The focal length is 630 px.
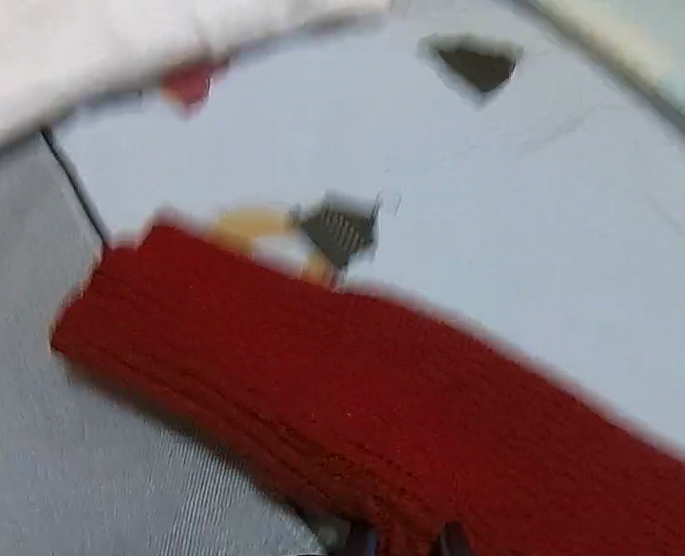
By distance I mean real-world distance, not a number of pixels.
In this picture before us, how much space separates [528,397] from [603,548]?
0.052m

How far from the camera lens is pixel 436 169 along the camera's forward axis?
281mm

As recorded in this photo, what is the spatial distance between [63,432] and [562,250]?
211 mm

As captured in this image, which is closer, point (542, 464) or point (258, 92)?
point (542, 464)

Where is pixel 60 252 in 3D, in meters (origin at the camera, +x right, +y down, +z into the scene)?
(-0.111, -0.013, 0.228)

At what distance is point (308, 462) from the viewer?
168 millimetres

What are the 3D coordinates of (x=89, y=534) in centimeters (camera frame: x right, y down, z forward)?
(-7.8, 7.4, 16.5)

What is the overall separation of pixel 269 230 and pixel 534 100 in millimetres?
179

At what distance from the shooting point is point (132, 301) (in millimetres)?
192

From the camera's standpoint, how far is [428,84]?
0.324 m

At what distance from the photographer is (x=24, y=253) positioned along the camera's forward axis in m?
0.226

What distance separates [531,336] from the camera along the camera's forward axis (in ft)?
0.756

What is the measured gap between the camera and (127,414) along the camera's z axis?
191 millimetres

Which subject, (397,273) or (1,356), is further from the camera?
(397,273)

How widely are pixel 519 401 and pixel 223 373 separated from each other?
3.51 inches

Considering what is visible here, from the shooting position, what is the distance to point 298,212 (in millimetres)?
253

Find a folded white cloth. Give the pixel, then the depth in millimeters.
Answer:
[111,18], 279 millimeters
